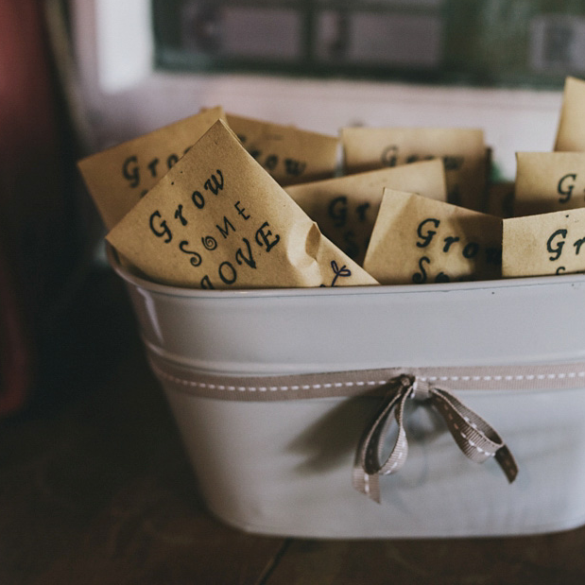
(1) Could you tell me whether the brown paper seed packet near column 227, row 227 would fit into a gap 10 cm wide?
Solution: yes
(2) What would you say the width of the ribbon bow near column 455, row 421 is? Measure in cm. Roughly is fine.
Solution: Looks like 6 cm.
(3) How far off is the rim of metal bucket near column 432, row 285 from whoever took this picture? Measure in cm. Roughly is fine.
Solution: Close to 40 cm.
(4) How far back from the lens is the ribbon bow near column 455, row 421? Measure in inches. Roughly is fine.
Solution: Roughly 17 in.
